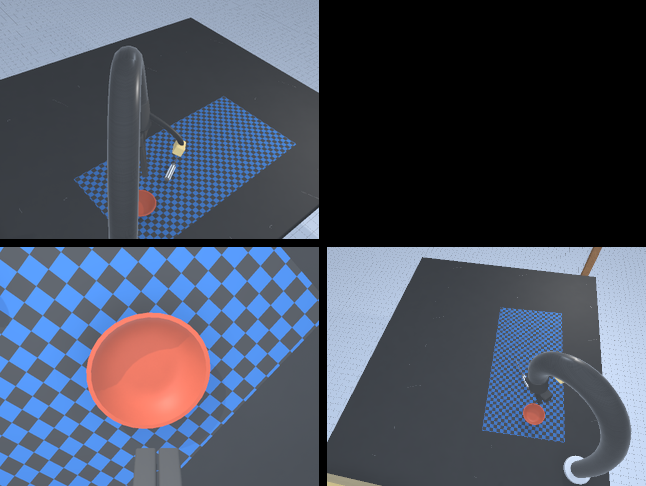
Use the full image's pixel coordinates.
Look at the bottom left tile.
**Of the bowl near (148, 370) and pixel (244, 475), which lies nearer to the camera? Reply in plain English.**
Of the bowl near (148, 370) and pixel (244, 475), the lower depth value goes to the bowl near (148, 370).

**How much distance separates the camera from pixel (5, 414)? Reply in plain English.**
Relative to the camera, pixel (5, 414) sits at a depth of 8.6 in.

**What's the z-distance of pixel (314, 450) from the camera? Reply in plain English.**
Along the camera's viewing axis, pixel (314, 450) is 11.1 in out.

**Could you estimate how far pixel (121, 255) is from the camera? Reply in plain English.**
In this image, the depth of pixel (121, 255) is roughly 7.6 in.

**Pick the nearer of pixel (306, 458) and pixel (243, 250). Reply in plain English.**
Of pixel (306, 458) and pixel (243, 250), the lower depth value goes to pixel (243, 250).

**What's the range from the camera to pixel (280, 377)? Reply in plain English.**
Pixel (280, 377) is at a depth of 9.7 in.

